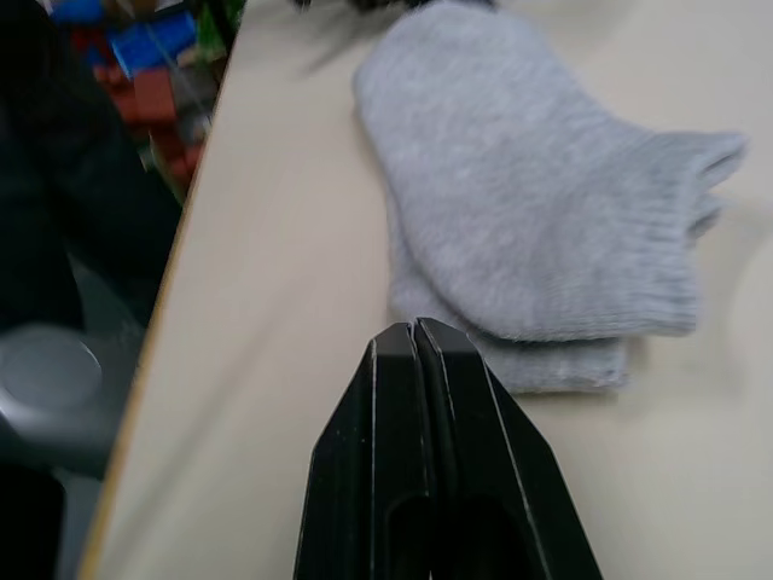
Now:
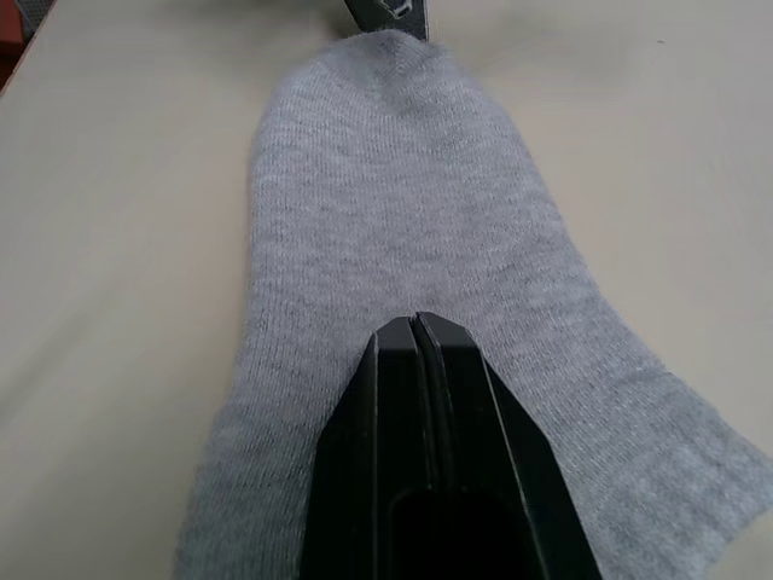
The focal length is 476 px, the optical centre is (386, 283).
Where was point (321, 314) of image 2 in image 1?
[443, 199]
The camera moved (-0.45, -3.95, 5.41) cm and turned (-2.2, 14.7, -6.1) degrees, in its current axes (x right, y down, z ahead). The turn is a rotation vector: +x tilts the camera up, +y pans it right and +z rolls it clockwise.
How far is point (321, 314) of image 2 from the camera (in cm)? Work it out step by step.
Match in image 1: (443, 199)
Lens distortion: small
With the camera's turn undone = (443, 199) rotated by (2.2, -14.7, 6.1) degrees = (330, 180)
Shift in y = 180 − 314 = -134 px
Pixels from centre = 180 − 283 = -103 px
Depth = (focal length × move down − pixels from centre × move ahead) / shift = (476 × (-3.95) − (-103) × 5.41) / (-134) = (-1880.2 − (-557.23)) / (-134) = -1322.97 / (-134) = 9.9 cm
